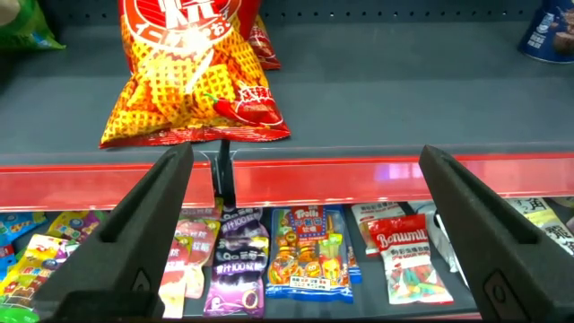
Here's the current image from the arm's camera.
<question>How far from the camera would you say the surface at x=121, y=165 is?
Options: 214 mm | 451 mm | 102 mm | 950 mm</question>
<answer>214 mm</answer>
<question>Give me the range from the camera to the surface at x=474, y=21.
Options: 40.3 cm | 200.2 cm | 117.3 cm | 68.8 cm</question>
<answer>40.3 cm</answer>
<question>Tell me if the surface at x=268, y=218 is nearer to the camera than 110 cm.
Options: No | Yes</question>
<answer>Yes</answer>
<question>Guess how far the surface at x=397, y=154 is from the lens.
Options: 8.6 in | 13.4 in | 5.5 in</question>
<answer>8.6 in</answer>
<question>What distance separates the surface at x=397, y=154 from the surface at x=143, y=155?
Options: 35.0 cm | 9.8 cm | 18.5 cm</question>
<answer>18.5 cm</answer>
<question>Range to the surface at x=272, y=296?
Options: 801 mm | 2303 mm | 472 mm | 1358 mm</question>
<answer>472 mm</answer>
